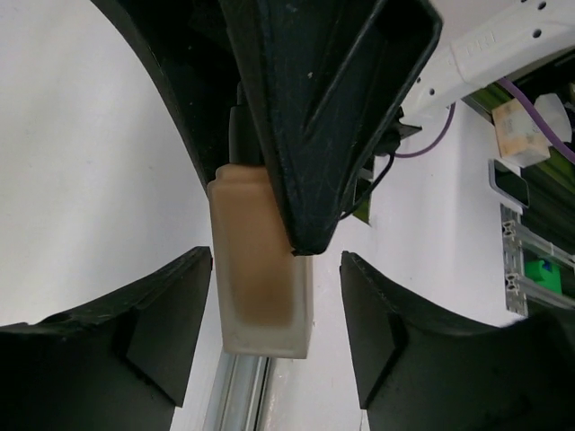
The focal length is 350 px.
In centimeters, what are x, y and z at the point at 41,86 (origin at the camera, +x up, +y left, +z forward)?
(13.8, 25.6, 36.3)

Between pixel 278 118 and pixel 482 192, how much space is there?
0.80m

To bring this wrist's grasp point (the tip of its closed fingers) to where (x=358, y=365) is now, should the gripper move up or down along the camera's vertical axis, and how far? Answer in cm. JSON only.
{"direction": "down", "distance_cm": 2.9}

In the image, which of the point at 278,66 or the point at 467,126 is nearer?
the point at 278,66

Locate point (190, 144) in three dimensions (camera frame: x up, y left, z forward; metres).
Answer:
(0.028, 0.037, 0.133)

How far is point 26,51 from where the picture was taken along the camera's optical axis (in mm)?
363

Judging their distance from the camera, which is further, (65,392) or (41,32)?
(41,32)

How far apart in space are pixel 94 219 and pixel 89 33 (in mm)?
221

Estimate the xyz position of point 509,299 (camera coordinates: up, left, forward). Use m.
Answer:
(-0.165, -0.455, 0.715)

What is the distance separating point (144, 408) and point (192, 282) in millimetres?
47

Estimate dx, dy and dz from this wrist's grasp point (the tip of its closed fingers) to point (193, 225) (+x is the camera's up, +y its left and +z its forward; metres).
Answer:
(0.008, 0.104, 0.263)

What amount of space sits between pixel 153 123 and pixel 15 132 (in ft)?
0.44

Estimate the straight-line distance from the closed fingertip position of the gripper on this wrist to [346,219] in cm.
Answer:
40.0

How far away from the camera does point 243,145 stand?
11.8 cm

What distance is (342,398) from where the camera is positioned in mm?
457

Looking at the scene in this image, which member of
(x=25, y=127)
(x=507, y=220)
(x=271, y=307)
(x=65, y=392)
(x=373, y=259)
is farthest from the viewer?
(x=507, y=220)

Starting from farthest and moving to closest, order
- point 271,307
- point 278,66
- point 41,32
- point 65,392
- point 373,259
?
point 373,259 → point 41,32 → point 271,307 → point 278,66 → point 65,392

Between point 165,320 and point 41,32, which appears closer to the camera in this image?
point 165,320

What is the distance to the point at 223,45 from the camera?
0.14 metres

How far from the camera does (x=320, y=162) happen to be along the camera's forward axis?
0.339ft

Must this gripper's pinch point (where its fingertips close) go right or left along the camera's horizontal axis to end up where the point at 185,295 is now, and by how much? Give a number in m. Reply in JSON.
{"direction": "left", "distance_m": 0.027}

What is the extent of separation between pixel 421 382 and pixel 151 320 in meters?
0.06

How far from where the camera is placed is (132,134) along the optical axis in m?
0.40

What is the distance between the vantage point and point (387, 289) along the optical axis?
9.9 centimetres

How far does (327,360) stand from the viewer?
0.46 m

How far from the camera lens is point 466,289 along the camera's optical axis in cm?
65.3

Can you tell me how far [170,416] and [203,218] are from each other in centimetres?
33.0
